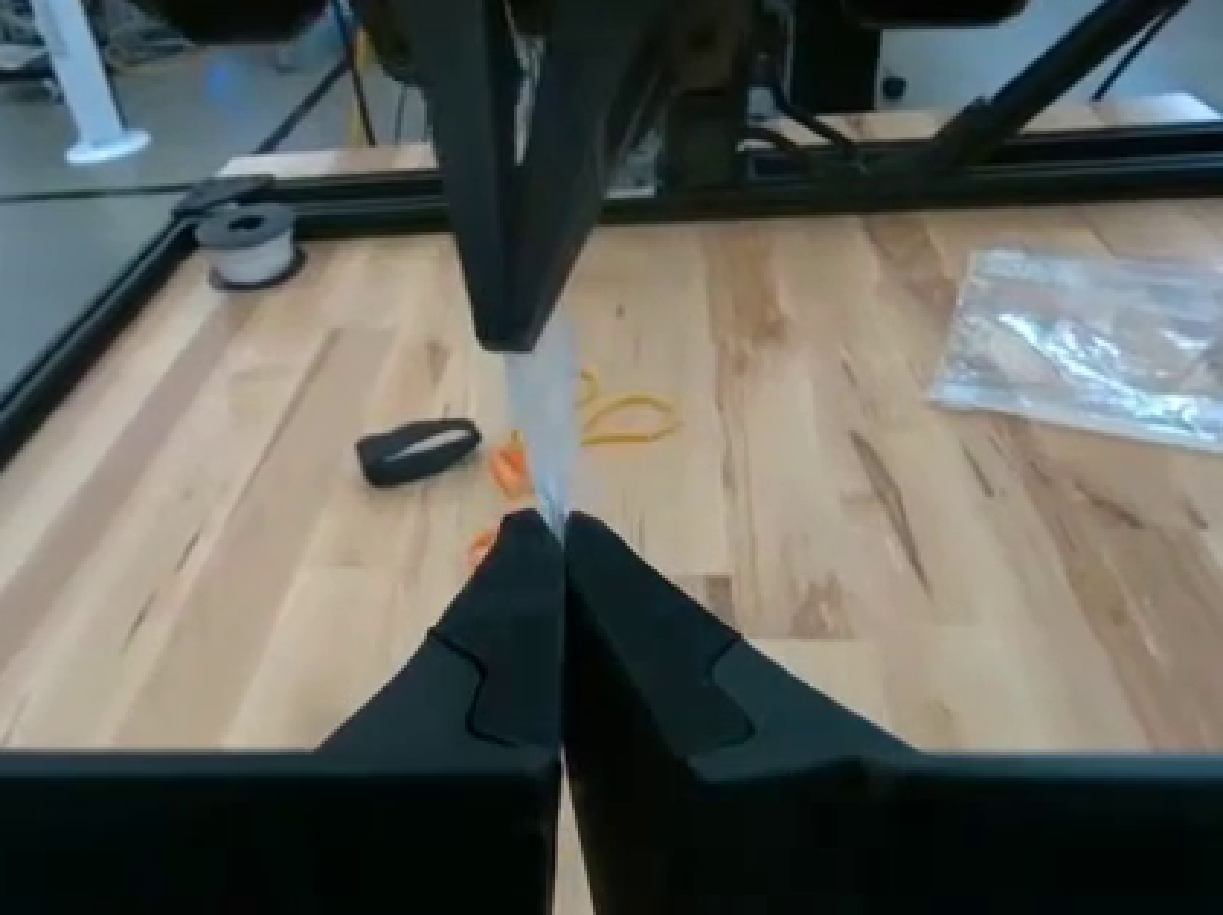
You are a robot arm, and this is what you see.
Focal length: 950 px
### With the gripper opened to 3 centimeters, will the small spool fit between the fingers? Answer yes or no.
no

